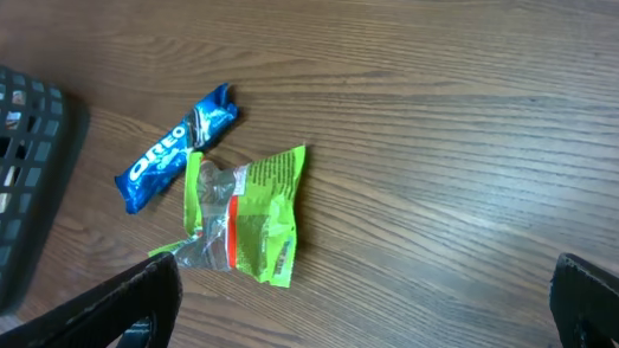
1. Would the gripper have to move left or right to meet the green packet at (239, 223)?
Left
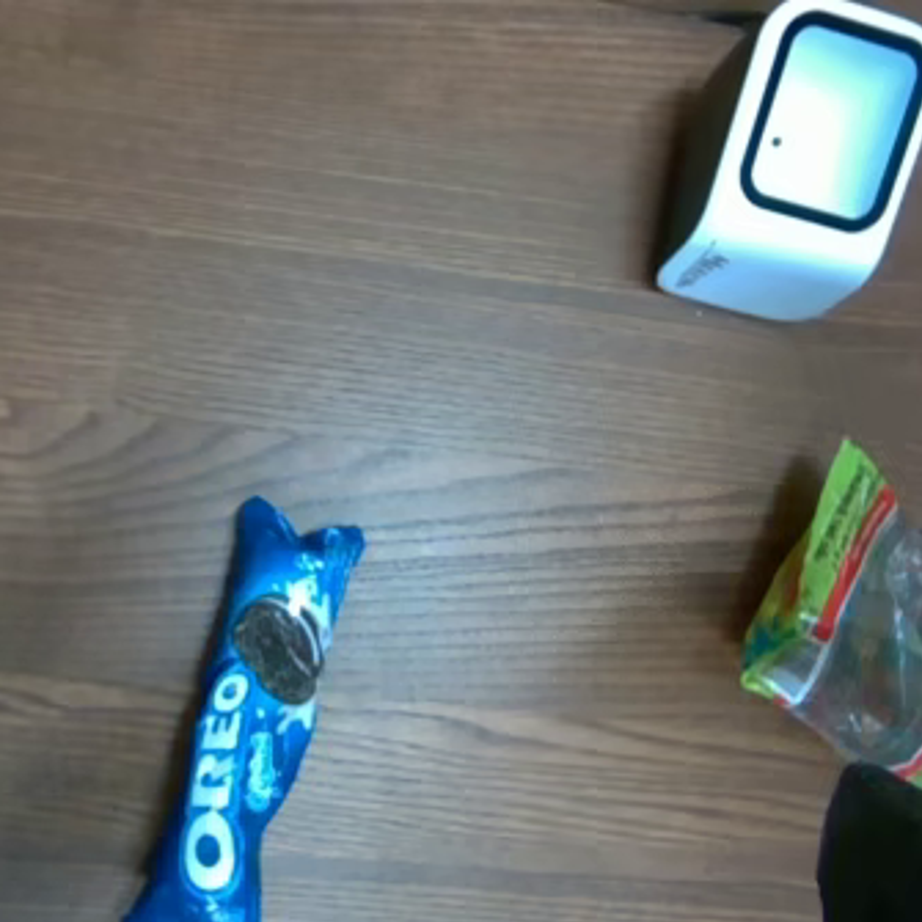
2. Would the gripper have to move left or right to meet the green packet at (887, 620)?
Right
